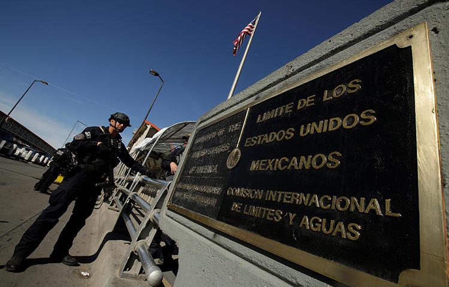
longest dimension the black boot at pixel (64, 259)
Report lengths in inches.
11.1 in.
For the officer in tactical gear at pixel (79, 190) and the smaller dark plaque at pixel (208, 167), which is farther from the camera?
The officer in tactical gear.
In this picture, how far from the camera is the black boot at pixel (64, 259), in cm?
211.0 cm.
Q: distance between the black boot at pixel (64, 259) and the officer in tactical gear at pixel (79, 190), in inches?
24.7 in.
